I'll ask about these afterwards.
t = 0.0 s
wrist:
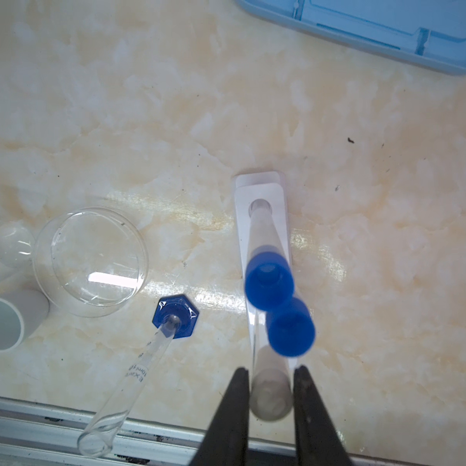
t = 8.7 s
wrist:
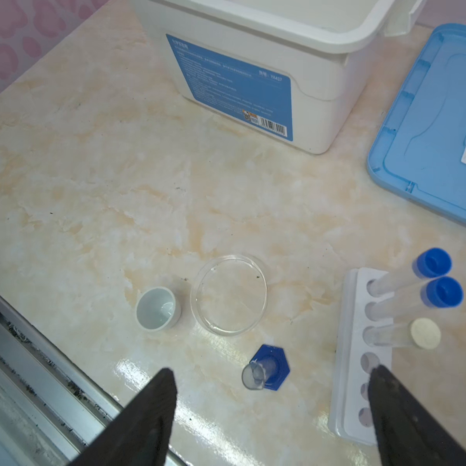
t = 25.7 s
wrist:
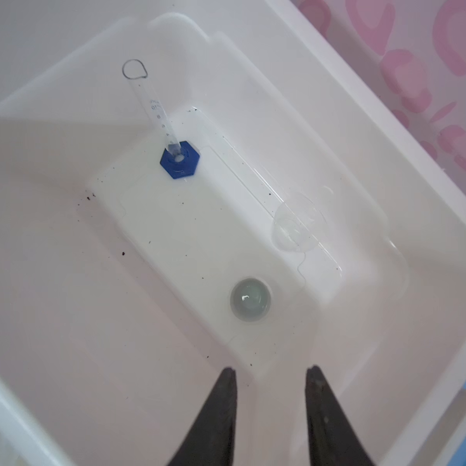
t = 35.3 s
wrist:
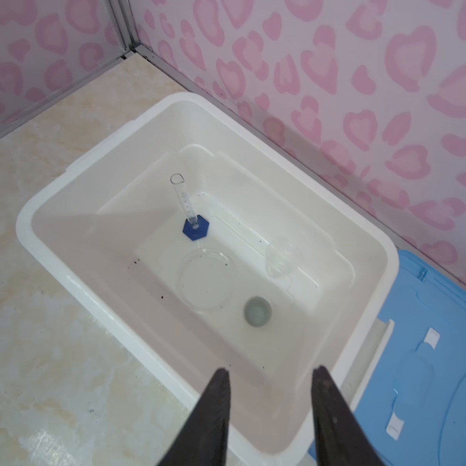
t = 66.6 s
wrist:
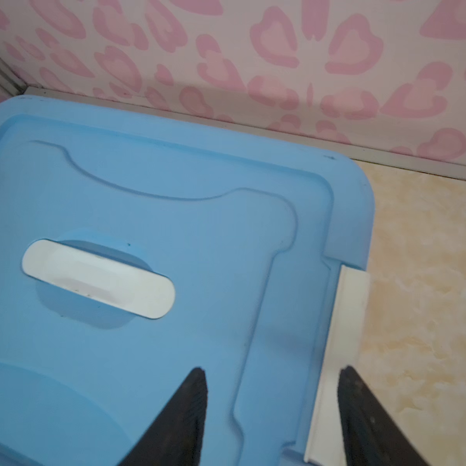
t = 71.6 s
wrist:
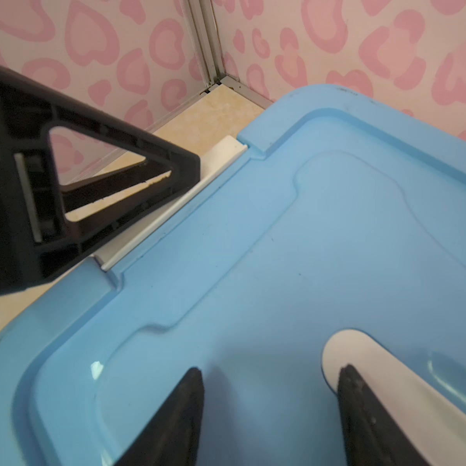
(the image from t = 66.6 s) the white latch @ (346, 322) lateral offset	1.8 inches right
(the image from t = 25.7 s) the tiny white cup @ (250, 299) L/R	Left
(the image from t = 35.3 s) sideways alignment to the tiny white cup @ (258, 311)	0.5 inches left
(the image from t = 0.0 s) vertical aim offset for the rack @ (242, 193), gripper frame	1.1 inches up
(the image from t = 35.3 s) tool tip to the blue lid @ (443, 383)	17.1 inches
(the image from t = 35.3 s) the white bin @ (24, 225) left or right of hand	Left
